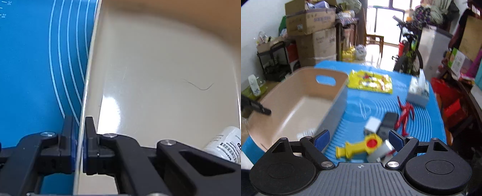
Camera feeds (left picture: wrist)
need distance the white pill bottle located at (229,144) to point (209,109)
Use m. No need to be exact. 0.06m.
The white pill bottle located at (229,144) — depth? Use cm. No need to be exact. 24cm.
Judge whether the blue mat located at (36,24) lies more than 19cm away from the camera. Yes.
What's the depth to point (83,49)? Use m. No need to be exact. 0.28m.
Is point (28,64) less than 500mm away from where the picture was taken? Yes.
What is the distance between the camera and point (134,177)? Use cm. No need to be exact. 7cm.
